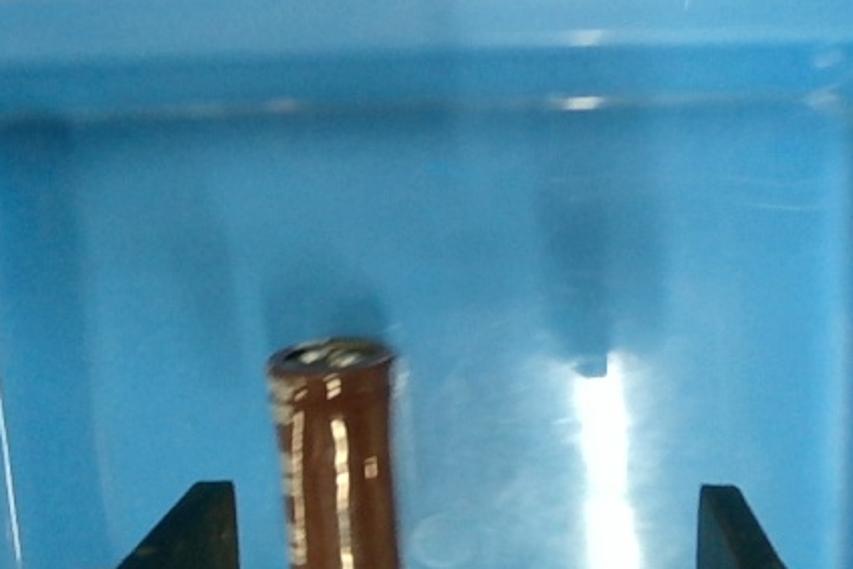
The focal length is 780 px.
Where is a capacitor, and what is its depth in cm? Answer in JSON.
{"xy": [339, 485], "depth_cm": 17.0}
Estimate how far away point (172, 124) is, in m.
0.18
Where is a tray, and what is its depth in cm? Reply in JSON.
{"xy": [470, 41], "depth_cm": 15.8}
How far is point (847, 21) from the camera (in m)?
0.16
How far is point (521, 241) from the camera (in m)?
0.20
